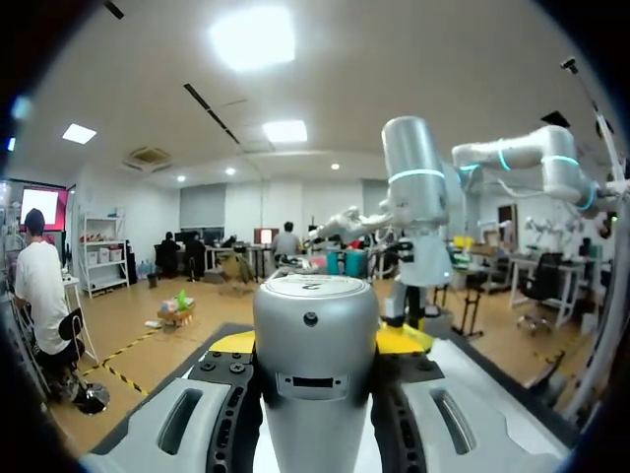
A string stretched from the probe at pixel (315, 366) to pixel (312, 423) would measure 0.1 feet.
The range from the camera to the probe at pixel (315, 366) is 0.2 feet.
From the viewpoint, pixel (303, 121) is farther than pixel (444, 359) by approximately 7.3 feet.
Measured from the camera, pixel (459, 139) is 8.3 feet away.
Taking depth into account, pixel (303, 121) and pixel (203, 182) are 11.3 feet apart.
Of the pair pixel (203, 182) and pixel (312, 423), the one farther out is pixel (203, 182).
